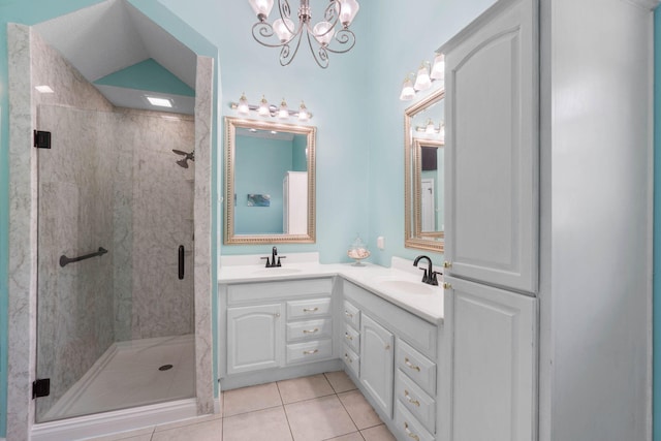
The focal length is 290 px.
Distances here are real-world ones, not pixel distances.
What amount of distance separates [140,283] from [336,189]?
77.5 inches

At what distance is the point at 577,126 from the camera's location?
2.83 feet

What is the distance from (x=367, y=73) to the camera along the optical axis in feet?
9.71

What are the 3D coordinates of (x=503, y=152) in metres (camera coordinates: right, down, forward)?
(0.56, -0.22, 0.95)

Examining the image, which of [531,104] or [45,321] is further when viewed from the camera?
[45,321]

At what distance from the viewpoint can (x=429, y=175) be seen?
2078 millimetres

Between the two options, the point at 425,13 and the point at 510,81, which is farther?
the point at 425,13

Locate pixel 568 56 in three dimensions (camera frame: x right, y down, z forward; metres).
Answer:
(0.69, -0.48, 0.85)

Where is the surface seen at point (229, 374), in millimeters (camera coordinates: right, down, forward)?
(-713, 1089, 2078)

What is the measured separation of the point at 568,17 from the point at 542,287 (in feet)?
2.58

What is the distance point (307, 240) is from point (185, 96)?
1590 mm

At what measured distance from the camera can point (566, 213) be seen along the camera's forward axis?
0.85m

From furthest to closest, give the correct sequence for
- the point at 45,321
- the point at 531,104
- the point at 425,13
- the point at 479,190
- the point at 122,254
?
the point at 122,254 > the point at 425,13 > the point at 45,321 > the point at 479,190 > the point at 531,104

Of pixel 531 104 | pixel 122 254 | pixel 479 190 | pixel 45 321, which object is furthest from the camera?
pixel 122 254

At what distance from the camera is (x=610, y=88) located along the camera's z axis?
36.6 inches

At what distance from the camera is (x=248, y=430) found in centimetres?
173

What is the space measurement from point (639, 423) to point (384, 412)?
1.10 metres

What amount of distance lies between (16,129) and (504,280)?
237 cm

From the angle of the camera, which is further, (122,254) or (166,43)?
(122,254)

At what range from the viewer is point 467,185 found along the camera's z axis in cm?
109

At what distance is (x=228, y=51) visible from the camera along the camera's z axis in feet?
8.36

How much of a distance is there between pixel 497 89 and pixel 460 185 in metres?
0.34

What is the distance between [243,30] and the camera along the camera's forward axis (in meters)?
2.59
